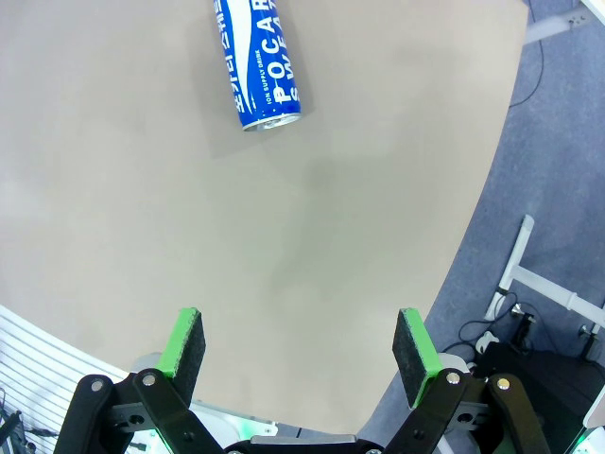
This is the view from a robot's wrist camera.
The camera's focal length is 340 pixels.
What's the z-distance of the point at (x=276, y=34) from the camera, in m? It's 0.246 meters away.
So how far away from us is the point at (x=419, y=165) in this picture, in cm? Estimated at 32.8 centimeters.
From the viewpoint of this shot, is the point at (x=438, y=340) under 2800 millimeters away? Yes.
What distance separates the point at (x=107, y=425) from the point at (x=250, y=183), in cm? 25.9 centimeters
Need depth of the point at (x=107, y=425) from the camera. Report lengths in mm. I'd estimate 78 millimeters.
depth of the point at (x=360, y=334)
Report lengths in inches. Maybe 14.1 inches.
